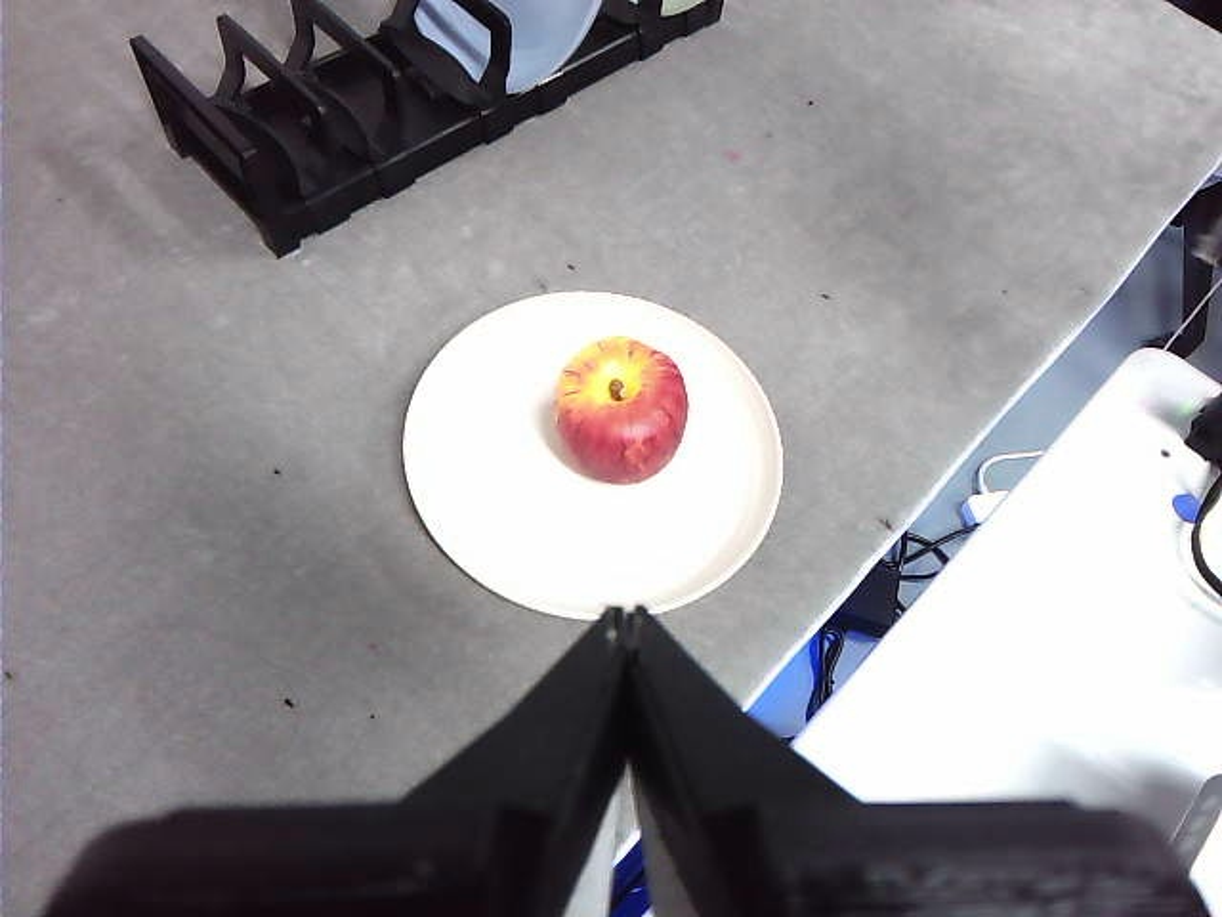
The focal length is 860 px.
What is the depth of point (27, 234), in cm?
51.5
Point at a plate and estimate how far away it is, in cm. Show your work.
Position in the image: (562, 543)
Opposite edges: (403, 456), (781, 456)
Size in the image = 781 - 403 = 378 px
Real size ≈ 20.5 cm
Depth = focal length · real size / size in the image = 860 · 20.5 / 378 = 46.6 cm
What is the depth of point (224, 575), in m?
0.427
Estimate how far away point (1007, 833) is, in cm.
5.4
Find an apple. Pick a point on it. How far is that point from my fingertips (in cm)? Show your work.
Where the fingertips would meet: pixel (624, 634), depth ≈ 13.3 cm
Apple: pixel (621, 392), depth ≈ 45.1 cm
Forward = object depth - fingertip depth = 45.1 - 13.3 = 31.8 cm
Right of the fingertips ≈ -0.2 cm
Down from the fingertips ≈ -6.2 cm
Distance = √(forward² + right² + down²) = √(31.8² + (-0.2)² + (-6.2)²) = 32.4 cm
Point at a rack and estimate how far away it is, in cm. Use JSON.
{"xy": [294, 153], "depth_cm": 54.0}
